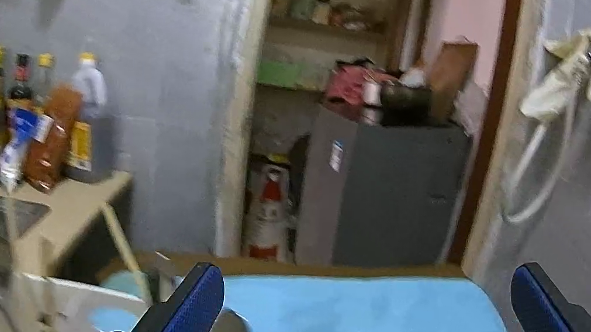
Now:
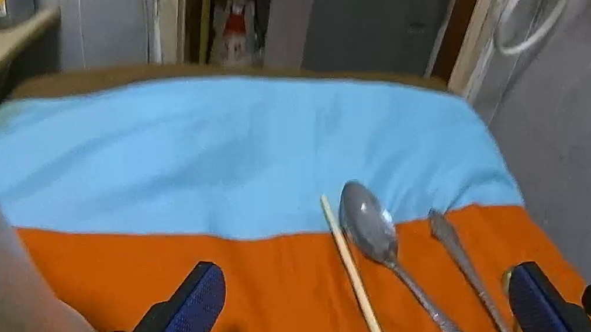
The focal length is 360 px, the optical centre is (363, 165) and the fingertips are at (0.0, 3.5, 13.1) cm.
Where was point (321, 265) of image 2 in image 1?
out of view
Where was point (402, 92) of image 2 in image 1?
[429, 282]
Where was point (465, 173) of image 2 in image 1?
out of view
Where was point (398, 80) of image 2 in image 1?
[426, 274]
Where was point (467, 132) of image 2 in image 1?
[475, 306]
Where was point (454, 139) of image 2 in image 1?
[465, 312]
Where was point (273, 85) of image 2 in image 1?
[339, 284]
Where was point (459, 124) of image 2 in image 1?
[470, 301]
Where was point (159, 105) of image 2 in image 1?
[260, 296]
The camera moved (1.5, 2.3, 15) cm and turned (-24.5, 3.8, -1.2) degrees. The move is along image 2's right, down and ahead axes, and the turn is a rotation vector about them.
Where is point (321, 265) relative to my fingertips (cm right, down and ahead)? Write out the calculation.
Match in image 1: out of view, so can't triangulate
Estimated depth ≈ 19.7 cm
Right of the camera ≈ -2.4 cm
Down from the camera ≈ 5.7 cm
From the fingertips = (right, down, depth) - fingertips = (-2.4, 5.7, 19.7) - (0.0, 3.5, 13.1) = (-2.4, 2.2, 6.6) cm
Is that point where the fingertips would close? no
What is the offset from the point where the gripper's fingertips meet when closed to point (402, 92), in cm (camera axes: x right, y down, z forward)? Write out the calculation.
Match in image 1: (429, 282)
Lens distortion: too large to triangulate
Estimated depth ≈ 34.4 cm
Right of the camera = (x - centre x) * depth / focal length = (402 - 363) * 34.4 / 360 = 3.7 cm
Down from the camera = (y - centre y) * depth / focal length = (92 - 165) * 34.4 / 360 = -7.0 cm
From the fingertips = (right, down, depth) - fingertips = (3.7, -7.0, 34.4) - (0.0, 3.5, 13.1) = (3.7, -10.5, 21.3) cm
Is that point where the fingertips would close? no
